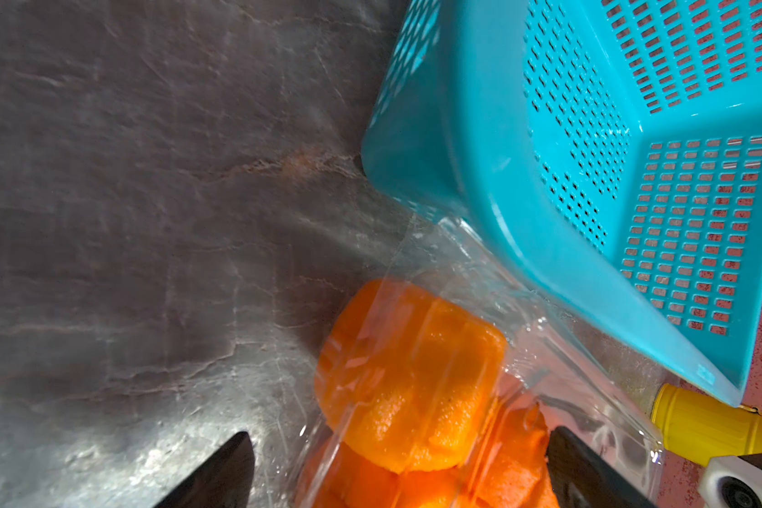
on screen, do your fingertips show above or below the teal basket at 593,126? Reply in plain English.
The fingertips appear below the teal basket at 593,126 in the shot.
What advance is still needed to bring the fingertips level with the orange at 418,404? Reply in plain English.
The forward offset of the orange at 418,404 from the gripper's fingertips along the approach axis is 1.3 centimeters.
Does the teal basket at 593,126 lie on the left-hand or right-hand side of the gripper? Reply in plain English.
Measured against the claw, the teal basket lies right.
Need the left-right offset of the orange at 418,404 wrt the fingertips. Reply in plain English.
For the fingers to line up with the orange at 418,404, the hand should shift 0.6 centimeters right.
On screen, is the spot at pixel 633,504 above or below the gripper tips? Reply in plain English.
In the image, the spot at pixel 633,504 is below the gripper tips.
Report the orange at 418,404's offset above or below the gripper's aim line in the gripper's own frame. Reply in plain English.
In the gripper's frame, the orange at 418,404 sits relative to its pointing line, up or down, at 0.1 centimeters up.
